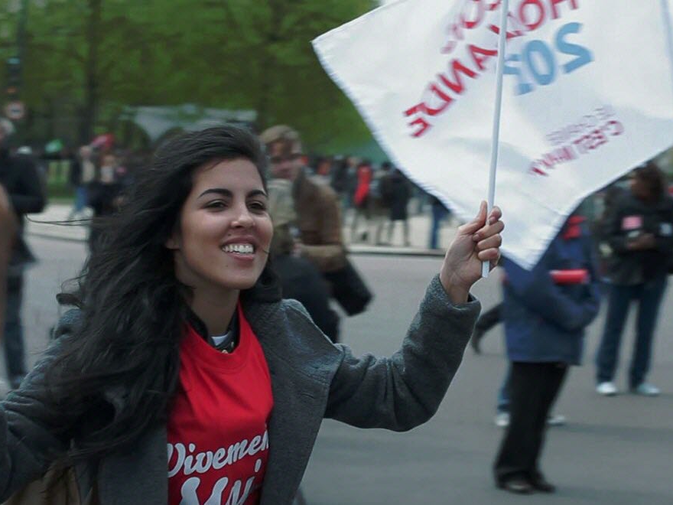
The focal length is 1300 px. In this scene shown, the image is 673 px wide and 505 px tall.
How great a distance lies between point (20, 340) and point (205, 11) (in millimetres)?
23084

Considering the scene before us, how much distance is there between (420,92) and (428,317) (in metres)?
0.87

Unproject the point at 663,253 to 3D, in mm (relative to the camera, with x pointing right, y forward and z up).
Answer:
(2117, 8400, -7)

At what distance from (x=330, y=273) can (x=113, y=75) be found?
2715 centimetres

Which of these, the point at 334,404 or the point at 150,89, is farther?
the point at 150,89

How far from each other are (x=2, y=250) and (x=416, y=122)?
79.5 inches

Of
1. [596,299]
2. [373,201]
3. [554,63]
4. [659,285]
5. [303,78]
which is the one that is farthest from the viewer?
[303,78]

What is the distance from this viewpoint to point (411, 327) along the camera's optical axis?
2.47 meters

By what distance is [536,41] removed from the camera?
305 centimetres

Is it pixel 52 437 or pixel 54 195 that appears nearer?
pixel 52 437

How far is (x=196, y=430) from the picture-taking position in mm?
2274

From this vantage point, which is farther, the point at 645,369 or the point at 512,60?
the point at 645,369

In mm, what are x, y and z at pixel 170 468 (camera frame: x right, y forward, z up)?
(-290, 2273, -377)

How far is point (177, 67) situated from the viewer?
103ft

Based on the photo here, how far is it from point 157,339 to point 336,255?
3.95 meters

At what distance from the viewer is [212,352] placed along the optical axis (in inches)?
93.0

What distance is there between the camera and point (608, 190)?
990cm

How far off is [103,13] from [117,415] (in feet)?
96.7

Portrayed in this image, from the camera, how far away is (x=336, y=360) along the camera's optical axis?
2490 millimetres

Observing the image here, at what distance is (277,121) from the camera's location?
3130cm

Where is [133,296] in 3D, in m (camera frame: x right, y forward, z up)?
(-0.37, 2.38, -0.08)

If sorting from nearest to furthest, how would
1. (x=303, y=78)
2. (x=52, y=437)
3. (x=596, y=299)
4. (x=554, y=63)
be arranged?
(x=52, y=437) < (x=554, y=63) < (x=596, y=299) < (x=303, y=78)

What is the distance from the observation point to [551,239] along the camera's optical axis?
3083 millimetres
